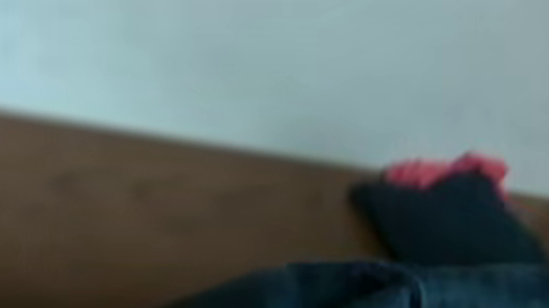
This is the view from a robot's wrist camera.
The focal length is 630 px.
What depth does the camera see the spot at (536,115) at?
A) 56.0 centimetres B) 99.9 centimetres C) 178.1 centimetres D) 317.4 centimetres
B
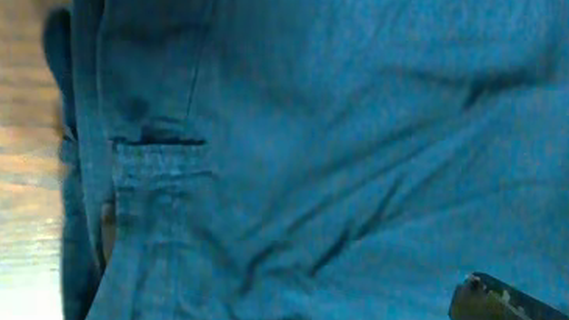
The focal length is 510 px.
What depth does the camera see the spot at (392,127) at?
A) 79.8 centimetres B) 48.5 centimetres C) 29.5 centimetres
C
